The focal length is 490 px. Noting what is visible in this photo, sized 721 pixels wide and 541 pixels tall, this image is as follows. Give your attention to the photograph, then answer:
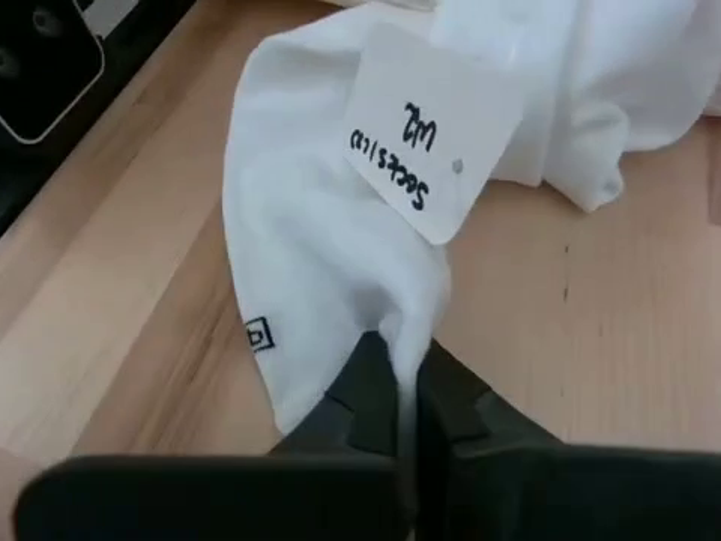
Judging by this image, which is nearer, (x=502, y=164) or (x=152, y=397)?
(x=152, y=397)

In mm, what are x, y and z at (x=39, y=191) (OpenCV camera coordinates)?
(-95, -23, 138)

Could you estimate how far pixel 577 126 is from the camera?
12.1 cm

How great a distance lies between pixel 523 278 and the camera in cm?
12.3

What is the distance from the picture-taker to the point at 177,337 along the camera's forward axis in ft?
0.379

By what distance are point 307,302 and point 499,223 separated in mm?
57

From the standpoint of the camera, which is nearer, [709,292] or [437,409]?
[437,409]

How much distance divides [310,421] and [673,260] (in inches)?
4.20

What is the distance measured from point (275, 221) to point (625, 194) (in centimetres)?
9.5

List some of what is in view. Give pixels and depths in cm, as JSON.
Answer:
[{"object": "paper tag", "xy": [428, 143], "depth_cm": 10.8}, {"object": "white sock", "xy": [346, 226], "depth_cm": 11.2}]

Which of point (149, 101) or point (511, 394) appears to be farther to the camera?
point (149, 101)

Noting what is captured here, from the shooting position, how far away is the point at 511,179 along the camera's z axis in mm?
136

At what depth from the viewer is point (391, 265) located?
10.5 centimetres

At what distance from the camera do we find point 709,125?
0.486ft

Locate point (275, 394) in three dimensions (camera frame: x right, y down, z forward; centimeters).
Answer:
(-1.9, 2.7, 10.7)

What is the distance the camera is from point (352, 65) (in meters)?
0.126

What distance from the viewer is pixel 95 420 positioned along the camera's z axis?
0.347 feet

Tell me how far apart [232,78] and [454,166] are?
9.6 cm
